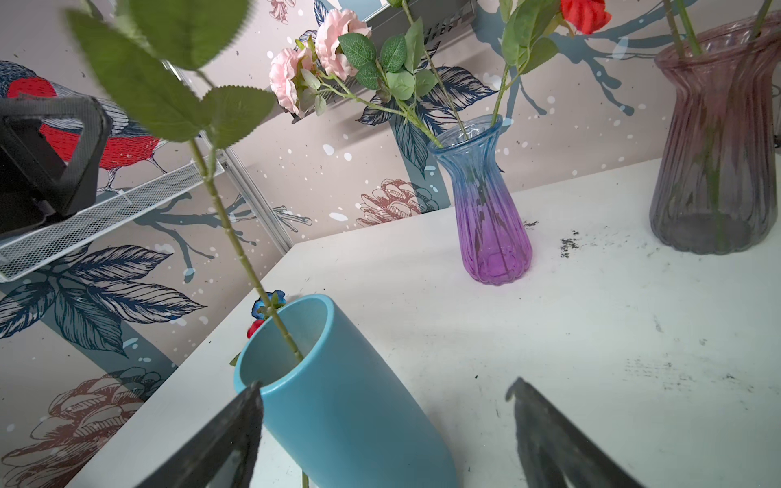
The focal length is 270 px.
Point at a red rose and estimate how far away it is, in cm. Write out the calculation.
Pixel: (587, 21)
Endpoints: (563, 17), (611, 17)
Apparent span = 611 - 563 = 48 px
True span ≈ 4.6 cm
Depth = focal length · true span / apparent span = 270 · 4.6 / 48 = 25.9 cm
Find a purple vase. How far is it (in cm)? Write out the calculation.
Pixel: (492, 234)
Endpoints: (466, 139), (500, 284)
Apparent span = √((500 - 466)² + (284 - 139)²) = 149 px
True span ≈ 21.2 cm
Depth = focal length · true span / apparent span = 270 · 21.2 / 149 = 38.4 cm
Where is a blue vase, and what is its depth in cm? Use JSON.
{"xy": [345, 419], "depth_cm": 16.1}
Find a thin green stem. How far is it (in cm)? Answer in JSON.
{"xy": [695, 53], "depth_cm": 26.8}
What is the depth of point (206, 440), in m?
0.067
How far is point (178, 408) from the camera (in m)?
0.524
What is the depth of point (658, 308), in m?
0.303
